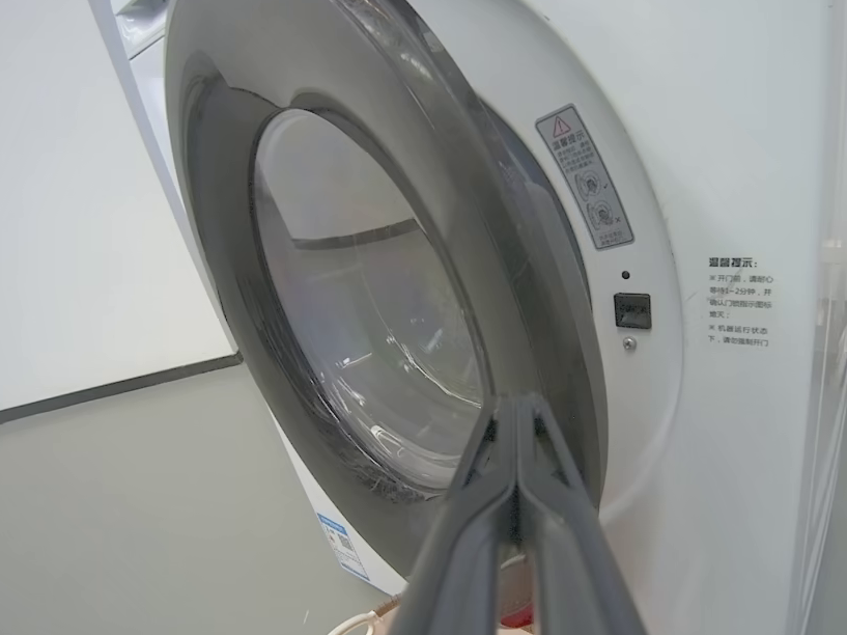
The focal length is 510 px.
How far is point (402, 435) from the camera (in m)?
0.522
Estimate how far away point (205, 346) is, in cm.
186.0
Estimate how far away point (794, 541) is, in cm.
30.3
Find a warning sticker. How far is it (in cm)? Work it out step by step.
Position in the image: (587, 177)
Opposite edges: (553, 112), (620, 246)
Apparent size = √((620 − 553)² + (246 − 112)²) = 150 px
Actual size ≈ 8.5 cm
Depth = focal length × actual size / apparent size = 510 × 8.5 / 150 = 28.9 cm
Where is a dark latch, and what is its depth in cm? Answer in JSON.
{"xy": [632, 312], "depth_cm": 31.7}
